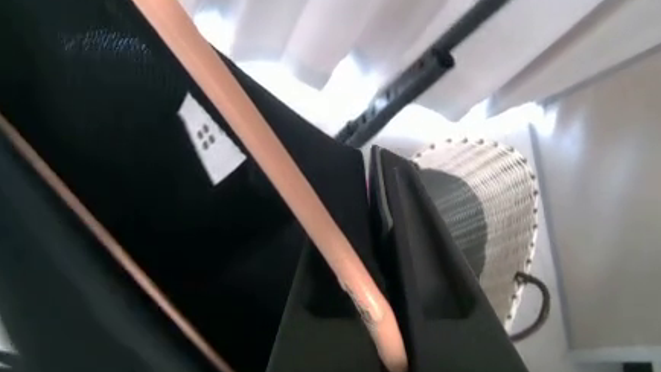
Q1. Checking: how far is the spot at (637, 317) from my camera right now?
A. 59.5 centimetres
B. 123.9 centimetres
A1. B

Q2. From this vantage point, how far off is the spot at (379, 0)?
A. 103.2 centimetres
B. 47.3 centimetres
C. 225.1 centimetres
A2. A

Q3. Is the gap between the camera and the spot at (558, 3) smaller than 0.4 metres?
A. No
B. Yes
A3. A

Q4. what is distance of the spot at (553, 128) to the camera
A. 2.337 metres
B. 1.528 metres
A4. B

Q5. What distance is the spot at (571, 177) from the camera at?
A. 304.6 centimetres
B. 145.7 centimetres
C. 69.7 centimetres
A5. B

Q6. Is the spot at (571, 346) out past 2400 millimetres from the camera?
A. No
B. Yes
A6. A

